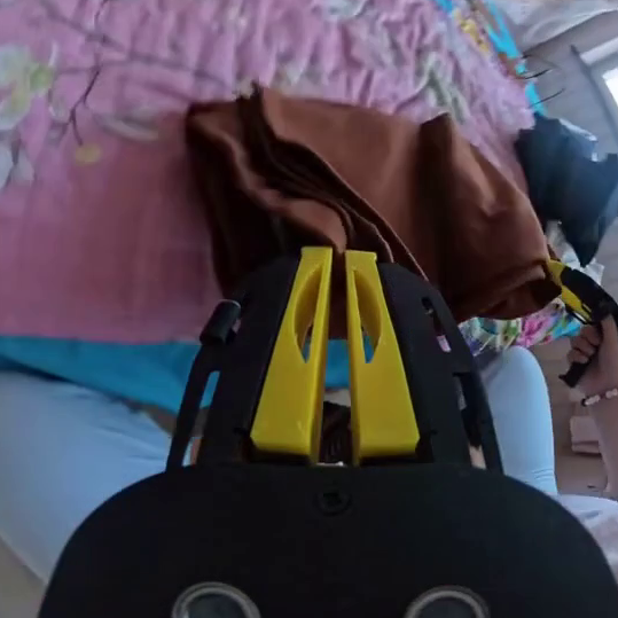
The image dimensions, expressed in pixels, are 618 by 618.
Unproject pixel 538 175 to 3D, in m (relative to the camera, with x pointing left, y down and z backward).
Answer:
(-0.665, -0.363, -0.729)

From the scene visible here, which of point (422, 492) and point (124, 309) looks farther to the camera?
point (124, 309)

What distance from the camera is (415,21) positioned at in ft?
1.827

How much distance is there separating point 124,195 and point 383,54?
20.89 inches

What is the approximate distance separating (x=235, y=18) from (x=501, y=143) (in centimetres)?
77.2

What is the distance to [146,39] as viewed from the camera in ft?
0.765

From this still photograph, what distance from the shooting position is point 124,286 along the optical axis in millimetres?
231

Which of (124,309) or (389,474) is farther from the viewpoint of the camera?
(124,309)

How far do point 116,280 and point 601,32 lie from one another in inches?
119.87

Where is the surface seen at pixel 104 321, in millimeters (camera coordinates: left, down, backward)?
(156, 15, -224)

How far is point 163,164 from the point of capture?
249 mm

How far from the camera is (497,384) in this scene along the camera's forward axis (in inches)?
22.09

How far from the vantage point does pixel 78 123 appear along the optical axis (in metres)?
0.205

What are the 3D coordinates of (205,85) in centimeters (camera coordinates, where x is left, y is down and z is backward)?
(11.3, -22.0, -27.0)

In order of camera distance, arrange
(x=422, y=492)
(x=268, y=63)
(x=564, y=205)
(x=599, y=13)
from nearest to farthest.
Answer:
(x=422, y=492) → (x=268, y=63) → (x=564, y=205) → (x=599, y=13)

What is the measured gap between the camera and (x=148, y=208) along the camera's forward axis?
241mm

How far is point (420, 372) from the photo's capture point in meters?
0.078

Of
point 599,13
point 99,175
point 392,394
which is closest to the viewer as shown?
point 392,394

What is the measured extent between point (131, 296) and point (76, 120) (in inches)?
6.17

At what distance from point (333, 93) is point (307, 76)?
43 mm

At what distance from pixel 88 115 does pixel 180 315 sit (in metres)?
0.190

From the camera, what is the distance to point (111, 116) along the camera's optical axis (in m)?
0.221
